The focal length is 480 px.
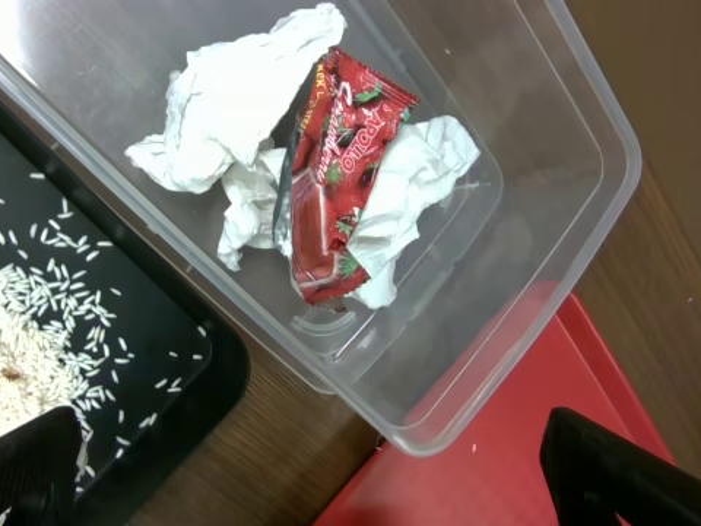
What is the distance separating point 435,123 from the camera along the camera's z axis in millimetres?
282

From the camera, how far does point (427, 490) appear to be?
32.8 cm

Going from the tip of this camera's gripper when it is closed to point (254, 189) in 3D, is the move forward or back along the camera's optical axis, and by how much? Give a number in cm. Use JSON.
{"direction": "forward", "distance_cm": 13.7}

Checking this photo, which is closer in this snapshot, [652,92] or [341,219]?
[341,219]

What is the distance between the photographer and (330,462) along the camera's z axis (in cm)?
29.4

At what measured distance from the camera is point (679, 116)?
426 millimetres

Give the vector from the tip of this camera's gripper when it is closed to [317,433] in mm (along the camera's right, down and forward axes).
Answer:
(-13, 70, 194)

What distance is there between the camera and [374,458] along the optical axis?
0.307 m

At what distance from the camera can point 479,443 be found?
1.136ft

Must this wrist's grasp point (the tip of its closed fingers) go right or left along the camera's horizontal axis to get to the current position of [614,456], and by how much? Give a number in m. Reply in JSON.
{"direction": "right", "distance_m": 0.049}

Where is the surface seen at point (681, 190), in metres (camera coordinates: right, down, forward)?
(0.290, -0.064, 0.435)

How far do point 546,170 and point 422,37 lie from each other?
0.108 meters

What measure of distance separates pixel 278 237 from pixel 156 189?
0.234ft

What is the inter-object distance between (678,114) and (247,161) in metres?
0.399

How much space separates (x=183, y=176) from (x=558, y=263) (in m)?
0.177

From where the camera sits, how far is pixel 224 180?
23.6 cm

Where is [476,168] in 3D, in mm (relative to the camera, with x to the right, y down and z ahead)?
(82, -62, 319)

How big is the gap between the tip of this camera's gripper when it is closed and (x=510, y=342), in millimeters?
140

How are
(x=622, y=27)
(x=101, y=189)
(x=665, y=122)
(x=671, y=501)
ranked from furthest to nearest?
(x=665, y=122)
(x=622, y=27)
(x=101, y=189)
(x=671, y=501)

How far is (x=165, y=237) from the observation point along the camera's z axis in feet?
0.580

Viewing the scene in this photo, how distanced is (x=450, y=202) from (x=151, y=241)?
0.187m

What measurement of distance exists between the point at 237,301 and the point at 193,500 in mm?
154

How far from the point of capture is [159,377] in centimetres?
24.1

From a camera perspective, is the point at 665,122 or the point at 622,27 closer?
the point at 622,27

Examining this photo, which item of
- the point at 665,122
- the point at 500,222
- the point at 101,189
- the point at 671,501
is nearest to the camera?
the point at 671,501

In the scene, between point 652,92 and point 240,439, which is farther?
point 652,92

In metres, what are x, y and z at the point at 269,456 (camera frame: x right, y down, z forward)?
(-0.048, 0.114, 0.275)
